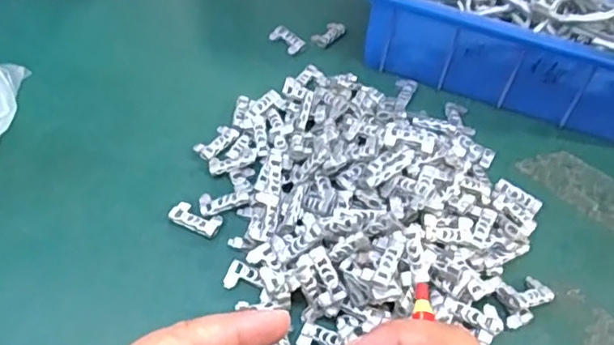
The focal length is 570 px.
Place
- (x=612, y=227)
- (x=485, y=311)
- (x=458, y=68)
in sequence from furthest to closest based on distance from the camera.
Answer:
1. (x=458, y=68)
2. (x=612, y=227)
3. (x=485, y=311)

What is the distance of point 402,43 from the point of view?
1.391ft

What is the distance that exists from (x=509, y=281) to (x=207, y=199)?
0.613 ft

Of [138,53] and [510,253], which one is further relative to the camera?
[138,53]

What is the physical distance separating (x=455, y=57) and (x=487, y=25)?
0.03 meters

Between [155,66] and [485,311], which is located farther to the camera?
[155,66]

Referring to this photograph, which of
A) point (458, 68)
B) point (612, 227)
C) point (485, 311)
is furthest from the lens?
point (458, 68)

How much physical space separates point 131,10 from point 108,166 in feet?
0.56

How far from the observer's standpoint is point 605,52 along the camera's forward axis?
0.37 metres

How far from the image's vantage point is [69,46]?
0.44 metres

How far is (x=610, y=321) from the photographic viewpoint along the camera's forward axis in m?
0.33

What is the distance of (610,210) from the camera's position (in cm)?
37.8

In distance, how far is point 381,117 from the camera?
1.300ft

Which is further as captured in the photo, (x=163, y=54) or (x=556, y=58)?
(x=163, y=54)

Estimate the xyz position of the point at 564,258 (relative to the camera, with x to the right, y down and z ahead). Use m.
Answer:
(0.158, 0.053, 0.351)

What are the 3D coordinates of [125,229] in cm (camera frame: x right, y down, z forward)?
(-10.8, 3.4, 34.0)

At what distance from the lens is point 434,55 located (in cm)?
42.2

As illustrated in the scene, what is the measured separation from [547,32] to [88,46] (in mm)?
338

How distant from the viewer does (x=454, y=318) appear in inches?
12.02

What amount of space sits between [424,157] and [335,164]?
0.05 metres

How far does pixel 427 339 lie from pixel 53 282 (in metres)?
0.22

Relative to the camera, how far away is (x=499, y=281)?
0.33 meters

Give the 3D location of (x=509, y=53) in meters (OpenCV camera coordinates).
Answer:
(0.142, -0.083, 0.399)
